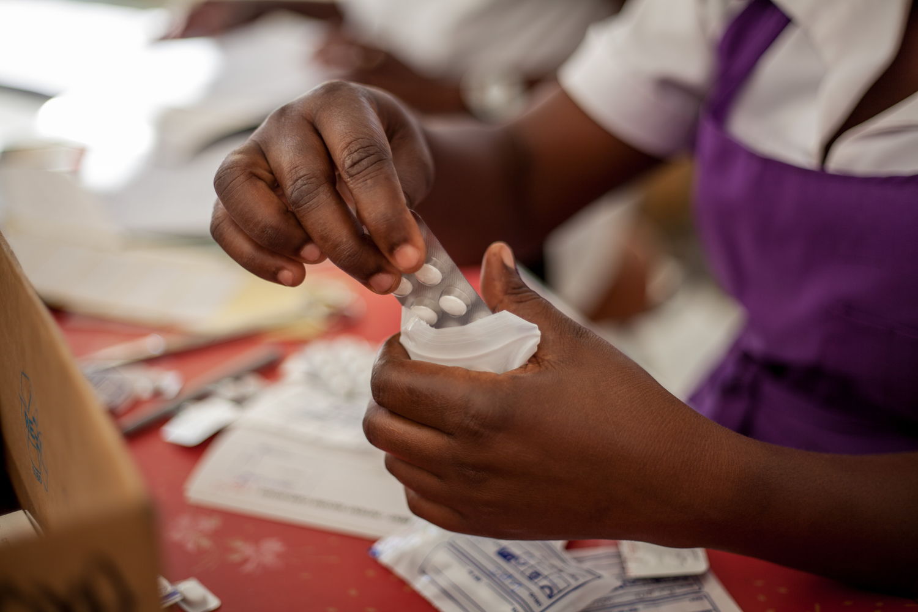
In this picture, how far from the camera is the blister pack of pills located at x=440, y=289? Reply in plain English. About 42.2 cm.
